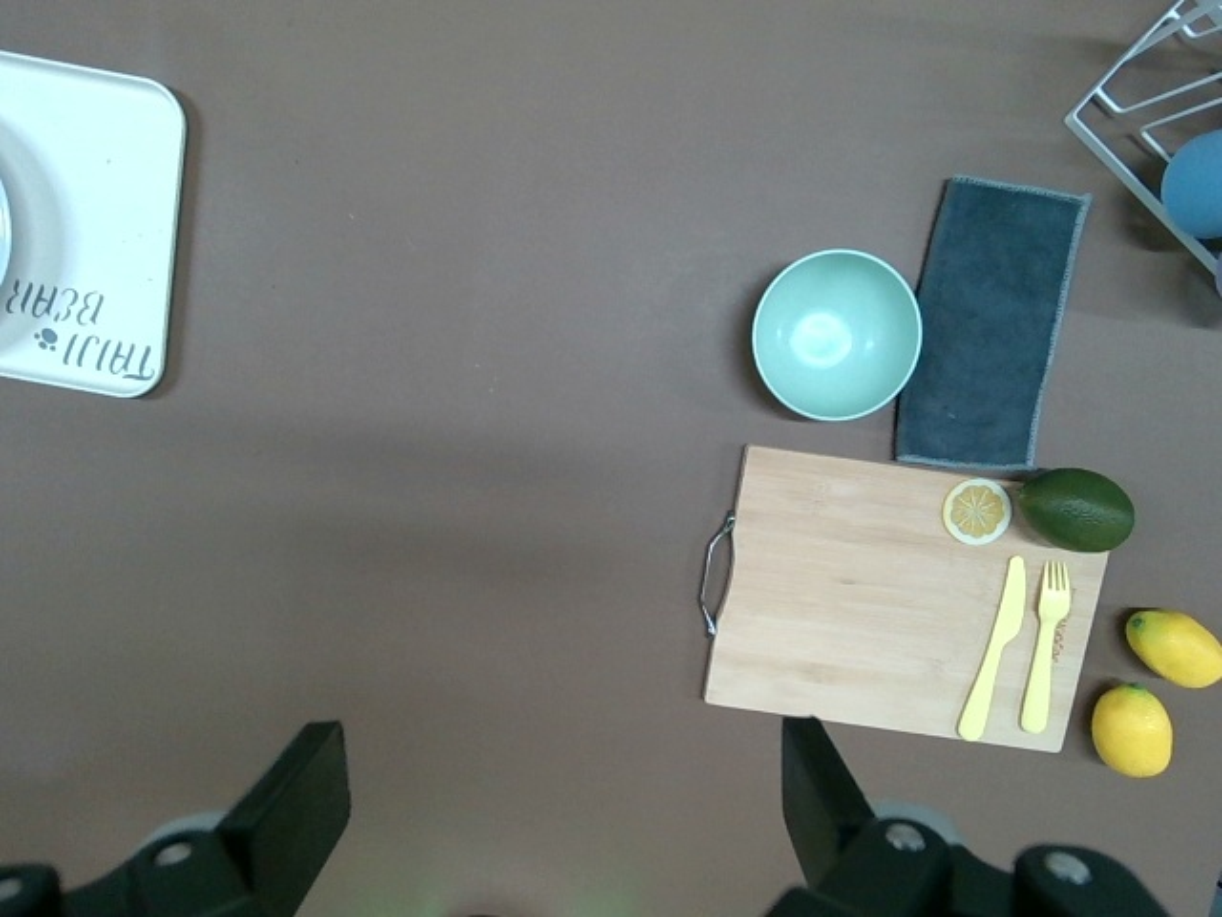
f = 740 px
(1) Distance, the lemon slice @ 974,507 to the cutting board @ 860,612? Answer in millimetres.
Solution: Roughly 133 mm
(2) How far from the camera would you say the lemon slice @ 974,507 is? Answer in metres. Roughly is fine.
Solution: Roughly 0.63 m
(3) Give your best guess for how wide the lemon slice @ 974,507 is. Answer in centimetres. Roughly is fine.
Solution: Roughly 6 cm
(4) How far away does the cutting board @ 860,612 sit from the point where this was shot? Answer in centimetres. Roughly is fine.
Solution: Roughly 65 cm
